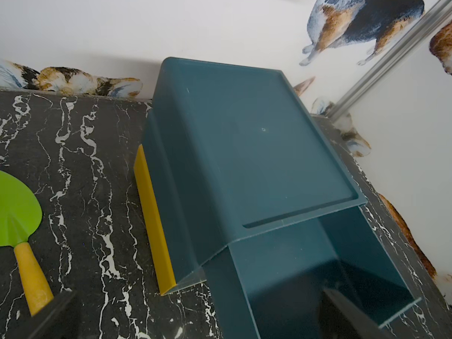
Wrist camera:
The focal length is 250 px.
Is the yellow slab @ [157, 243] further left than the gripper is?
Yes
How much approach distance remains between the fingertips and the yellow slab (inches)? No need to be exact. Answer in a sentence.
Depth-wise, along the approach, the yellow slab lies in front of the fingers by 8 inches.
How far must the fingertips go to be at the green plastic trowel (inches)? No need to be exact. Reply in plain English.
Straight-line range from the fingertips to the green plastic trowel: 14 inches.
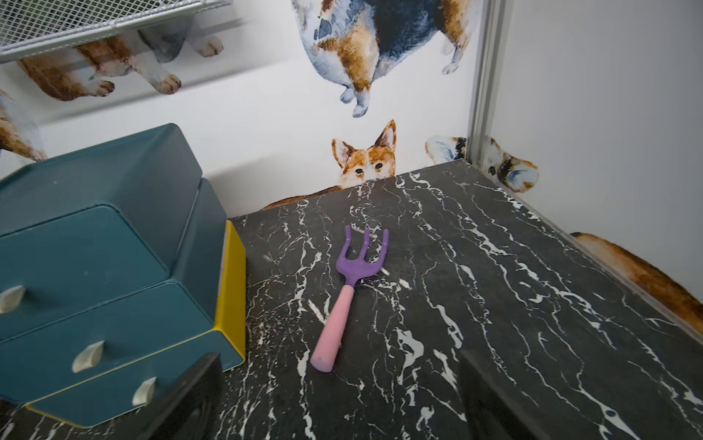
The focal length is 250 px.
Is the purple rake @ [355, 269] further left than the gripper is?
No
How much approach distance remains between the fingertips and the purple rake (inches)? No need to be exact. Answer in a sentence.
Depth-wise, along the approach, the purple rake lies in front of the fingers by 9 inches.
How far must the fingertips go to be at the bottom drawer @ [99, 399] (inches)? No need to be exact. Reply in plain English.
Straight-line range from the fingertips to the bottom drawer @ [99, 399]: 13 inches.
